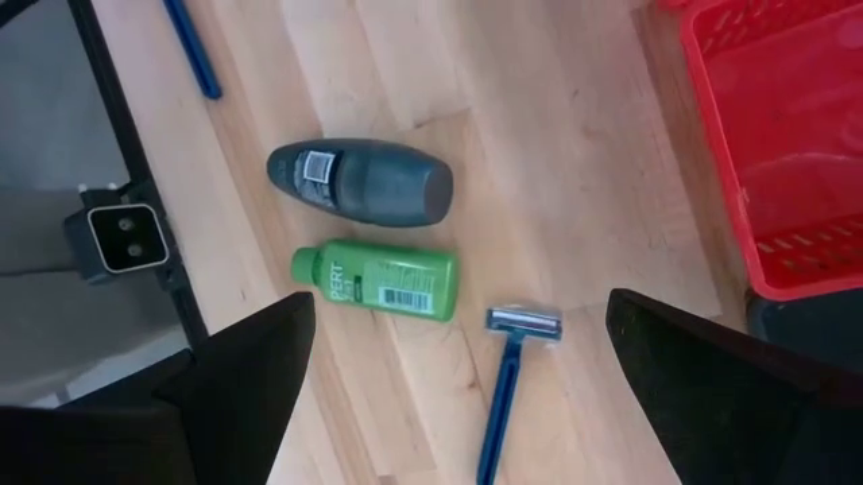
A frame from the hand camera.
Question: Let me know whether the bright green plastic bottle at x=399, y=280 exceeds 2 inches in width. True or false?
Answer: false

Question: Please tell me the depth of the red basket at x=774, y=49 as seen from the camera. [inches]
Answer: 7.6 inches

Question: how long is the thing, the bright green plastic bottle at x=399, y=280
[inches]
Answer: 3.9 inches

Question: What's the distance to the bright green plastic bottle at x=399, y=280 from the camera position? [inches]
Answer: 9.4 inches

